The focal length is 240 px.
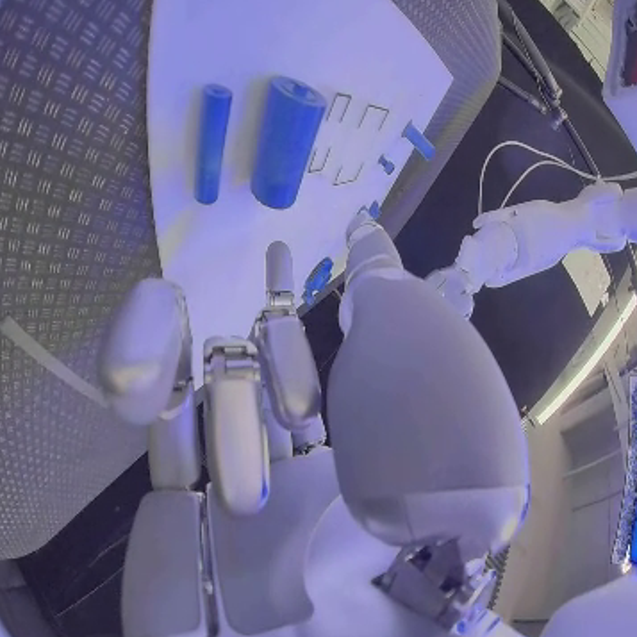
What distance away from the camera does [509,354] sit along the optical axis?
0.848m

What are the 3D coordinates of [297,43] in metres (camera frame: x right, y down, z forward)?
(-0.013, -0.120, 0.098)

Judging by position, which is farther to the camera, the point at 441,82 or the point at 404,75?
the point at 441,82

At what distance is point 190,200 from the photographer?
12.4 centimetres

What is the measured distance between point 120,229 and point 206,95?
74 millimetres

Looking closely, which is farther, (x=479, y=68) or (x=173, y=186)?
(x=479, y=68)

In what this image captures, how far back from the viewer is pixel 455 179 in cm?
65.7

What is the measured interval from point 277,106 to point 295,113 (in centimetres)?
1.0

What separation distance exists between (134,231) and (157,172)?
0.034 m

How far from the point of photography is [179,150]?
0.097 m

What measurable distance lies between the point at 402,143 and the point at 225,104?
28.3 cm

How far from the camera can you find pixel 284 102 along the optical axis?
0.332ft

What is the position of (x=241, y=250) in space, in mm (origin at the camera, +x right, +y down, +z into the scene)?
(-67, -47, 200)

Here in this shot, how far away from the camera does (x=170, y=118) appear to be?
83 mm

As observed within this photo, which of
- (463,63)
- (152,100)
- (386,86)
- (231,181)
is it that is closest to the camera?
(152,100)

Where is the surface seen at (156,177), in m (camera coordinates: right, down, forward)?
(-0.082, -0.055, 0.097)

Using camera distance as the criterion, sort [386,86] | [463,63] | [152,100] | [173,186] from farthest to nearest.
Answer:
[463,63], [386,86], [173,186], [152,100]

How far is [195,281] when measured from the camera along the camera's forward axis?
17.6 cm

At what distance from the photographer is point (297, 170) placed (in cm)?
13.1

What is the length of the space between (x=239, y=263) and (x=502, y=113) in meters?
0.824

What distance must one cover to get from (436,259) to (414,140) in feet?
2.085

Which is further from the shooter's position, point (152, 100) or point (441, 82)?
point (441, 82)

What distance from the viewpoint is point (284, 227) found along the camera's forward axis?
226mm
